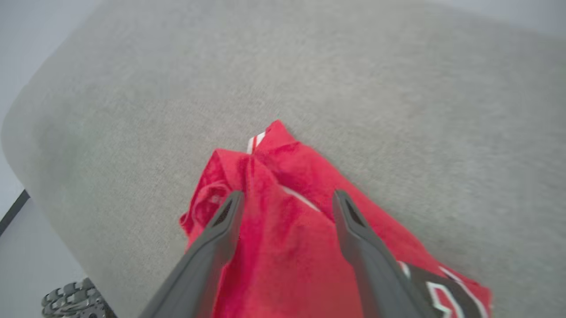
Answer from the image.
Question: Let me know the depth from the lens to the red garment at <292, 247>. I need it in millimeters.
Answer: roughly 146 mm

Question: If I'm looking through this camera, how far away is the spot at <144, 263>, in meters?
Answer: roughly 0.210 m

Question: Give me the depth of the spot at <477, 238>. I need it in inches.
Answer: roughly 6.0 in

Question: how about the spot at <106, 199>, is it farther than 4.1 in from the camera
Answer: yes

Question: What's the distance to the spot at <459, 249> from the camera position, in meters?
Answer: roughly 0.152 m

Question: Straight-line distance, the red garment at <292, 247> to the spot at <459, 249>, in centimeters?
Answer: roughly 11.9 cm

